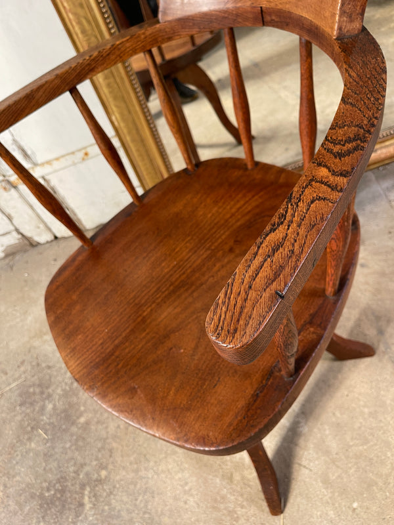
Taking depth into account, the chair arm rest seen at <303, 213> and the chair spindle seen at <240, 97> are 34.7 centimetres apart.
Width-wise, the chair seat seen at <176, 303> comes in at 39.6 centimetres.
Of the chair seat seen at <176, 303> and the chair arm rest seen at <303, 213>, the one with the larger depth is the chair seat.
The real-world width of the chair arm rest seen at <303, 213> is close to 5.6 centimetres.
